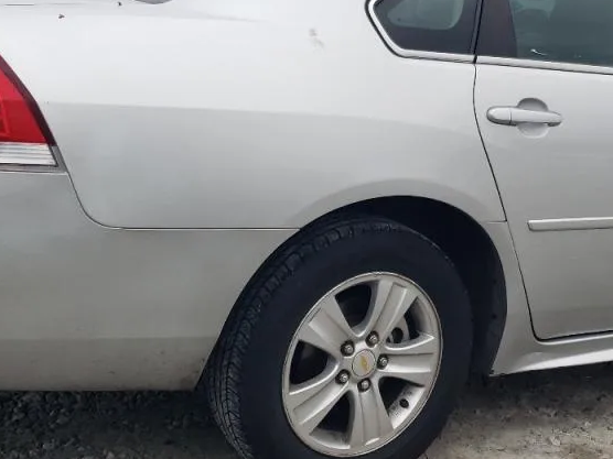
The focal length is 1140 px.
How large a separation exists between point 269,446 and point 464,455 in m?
0.69

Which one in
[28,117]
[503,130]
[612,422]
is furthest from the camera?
[612,422]

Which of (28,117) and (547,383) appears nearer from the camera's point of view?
(28,117)

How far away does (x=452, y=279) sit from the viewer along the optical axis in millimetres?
2799

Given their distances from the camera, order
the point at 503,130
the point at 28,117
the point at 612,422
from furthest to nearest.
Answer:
the point at 612,422
the point at 503,130
the point at 28,117

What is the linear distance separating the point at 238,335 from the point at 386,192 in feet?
1.51

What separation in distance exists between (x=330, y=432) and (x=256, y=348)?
0.36 m

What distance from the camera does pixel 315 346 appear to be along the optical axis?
2.66 meters

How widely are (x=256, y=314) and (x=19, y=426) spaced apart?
90 centimetres

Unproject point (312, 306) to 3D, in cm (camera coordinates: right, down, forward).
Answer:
(2, 17, 260)

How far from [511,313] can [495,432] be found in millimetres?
478

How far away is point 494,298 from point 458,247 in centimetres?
17

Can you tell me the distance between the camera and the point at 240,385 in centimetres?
258

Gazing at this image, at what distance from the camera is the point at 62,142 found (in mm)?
2295

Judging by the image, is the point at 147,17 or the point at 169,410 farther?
the point at 169,410

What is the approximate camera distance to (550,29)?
3.02 metres

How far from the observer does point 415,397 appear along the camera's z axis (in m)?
2.86

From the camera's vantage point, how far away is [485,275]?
9.63ft

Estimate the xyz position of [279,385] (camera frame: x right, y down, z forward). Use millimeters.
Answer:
(-58, 348, 2609)

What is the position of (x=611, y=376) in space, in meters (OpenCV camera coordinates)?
(1.01, 0.49, 3.75)

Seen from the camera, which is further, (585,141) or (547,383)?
(547,383)

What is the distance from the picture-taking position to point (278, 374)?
260cm

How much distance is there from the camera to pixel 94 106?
2.32 metres
